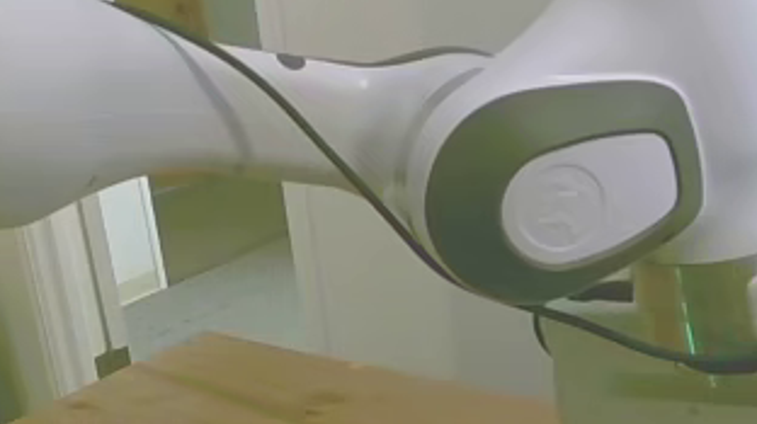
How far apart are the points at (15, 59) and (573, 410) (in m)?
0.330
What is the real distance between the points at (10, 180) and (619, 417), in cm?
31.9
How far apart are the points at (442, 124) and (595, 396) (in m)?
0.196
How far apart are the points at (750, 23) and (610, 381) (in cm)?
19.7
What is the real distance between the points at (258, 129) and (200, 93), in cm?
3.3
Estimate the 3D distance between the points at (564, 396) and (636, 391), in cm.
4.1
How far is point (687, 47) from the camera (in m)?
0.366
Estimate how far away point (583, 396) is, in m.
0.494
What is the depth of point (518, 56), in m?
0.375
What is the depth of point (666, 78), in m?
0.367
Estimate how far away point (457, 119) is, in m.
0.363
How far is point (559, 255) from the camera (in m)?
0.362
